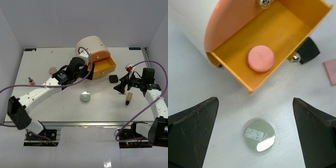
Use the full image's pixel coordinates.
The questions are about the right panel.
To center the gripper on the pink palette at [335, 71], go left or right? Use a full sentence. Aligning the TCP with the pink palette at [335, 71] requires a shift to the right.
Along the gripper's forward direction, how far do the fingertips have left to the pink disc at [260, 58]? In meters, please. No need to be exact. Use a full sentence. Only counting the approach direction, the pink disc at [260, 58] is forward of the fingertip plane by 0.13 m.
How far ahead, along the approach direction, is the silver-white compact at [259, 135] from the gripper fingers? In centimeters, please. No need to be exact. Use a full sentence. The approach-axis offset between the TCP and the silver-white compact at [259, 135] is 4 cm.
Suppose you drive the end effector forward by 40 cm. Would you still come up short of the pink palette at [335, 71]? No
